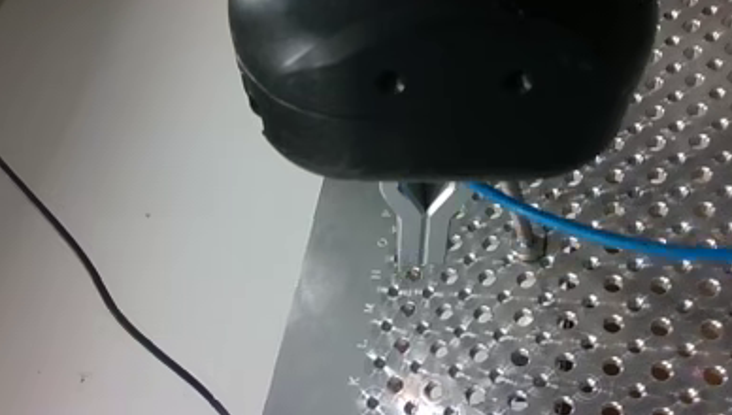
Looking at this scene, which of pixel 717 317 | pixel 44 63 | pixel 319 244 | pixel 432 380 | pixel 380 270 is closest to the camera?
pixel 717 317

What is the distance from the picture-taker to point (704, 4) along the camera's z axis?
33.0cm

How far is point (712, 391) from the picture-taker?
23.6 cm

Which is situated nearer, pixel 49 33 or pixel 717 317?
pixel 717 317

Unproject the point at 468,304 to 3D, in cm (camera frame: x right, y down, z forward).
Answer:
(5.3, 5.0, 29.4)

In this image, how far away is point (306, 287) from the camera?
0.334 m

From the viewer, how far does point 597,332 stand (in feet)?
0.866

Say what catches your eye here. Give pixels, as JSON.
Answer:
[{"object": "thin blue cable", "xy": [632, 242]}]

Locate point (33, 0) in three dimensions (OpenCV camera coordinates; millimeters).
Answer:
(-1288, -799, 2259)

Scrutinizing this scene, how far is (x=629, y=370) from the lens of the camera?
25.2 cm

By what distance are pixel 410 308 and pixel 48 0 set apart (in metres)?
2.412

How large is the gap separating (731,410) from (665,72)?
0.181 metres

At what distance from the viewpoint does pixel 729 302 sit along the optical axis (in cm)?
25.0

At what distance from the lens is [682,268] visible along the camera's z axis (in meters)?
0.264

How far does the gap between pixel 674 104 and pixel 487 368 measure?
17.3 cm

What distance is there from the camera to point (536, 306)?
0.920 feet

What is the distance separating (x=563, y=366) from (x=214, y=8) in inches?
68.46

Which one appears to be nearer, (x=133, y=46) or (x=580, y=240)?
(x=580, y=240)
